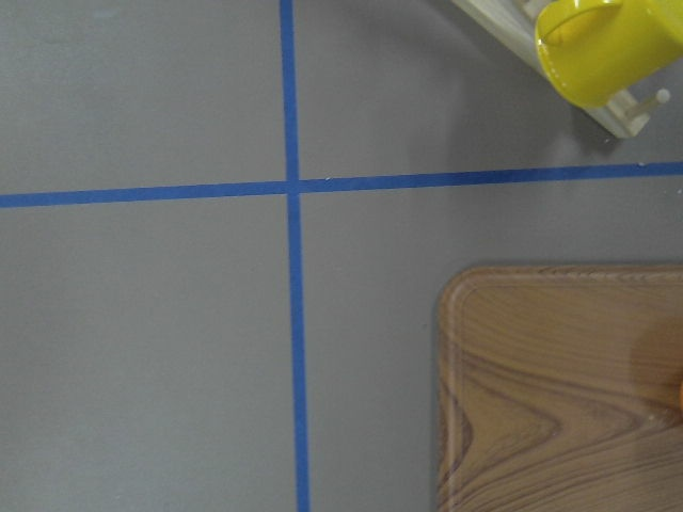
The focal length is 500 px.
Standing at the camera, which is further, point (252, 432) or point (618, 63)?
point (252, 432)

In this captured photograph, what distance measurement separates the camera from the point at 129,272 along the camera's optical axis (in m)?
0.385

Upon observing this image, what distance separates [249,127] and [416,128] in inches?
5.09

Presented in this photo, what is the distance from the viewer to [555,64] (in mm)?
310

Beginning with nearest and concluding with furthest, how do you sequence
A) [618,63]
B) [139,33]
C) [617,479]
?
[618,63]
[617,479]
[139,33]

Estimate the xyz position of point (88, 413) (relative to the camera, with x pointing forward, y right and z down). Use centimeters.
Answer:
(38.6, -19.8, 12.1)

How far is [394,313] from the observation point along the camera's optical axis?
1.249ft

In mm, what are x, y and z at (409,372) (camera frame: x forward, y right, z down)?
(380, 52, 88)

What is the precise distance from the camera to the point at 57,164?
0.387 m

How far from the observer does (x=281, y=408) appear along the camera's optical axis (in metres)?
0.382

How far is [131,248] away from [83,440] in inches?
6.09

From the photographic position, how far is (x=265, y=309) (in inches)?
15.07

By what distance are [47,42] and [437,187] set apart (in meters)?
0.325

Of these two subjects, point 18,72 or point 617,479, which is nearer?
point 617,479

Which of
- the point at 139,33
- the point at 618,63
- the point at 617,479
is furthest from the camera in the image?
the point at 139,33

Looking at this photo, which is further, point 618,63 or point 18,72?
point 18,72

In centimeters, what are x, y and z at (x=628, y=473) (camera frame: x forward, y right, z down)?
(36.1, 21.0, 15.8)

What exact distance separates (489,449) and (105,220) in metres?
0.340

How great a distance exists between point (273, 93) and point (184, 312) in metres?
0.183

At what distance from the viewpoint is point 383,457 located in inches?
14.96

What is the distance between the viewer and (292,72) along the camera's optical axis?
1.255 ft

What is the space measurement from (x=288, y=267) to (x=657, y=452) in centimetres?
30.5

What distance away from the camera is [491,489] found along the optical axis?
36.5 cm
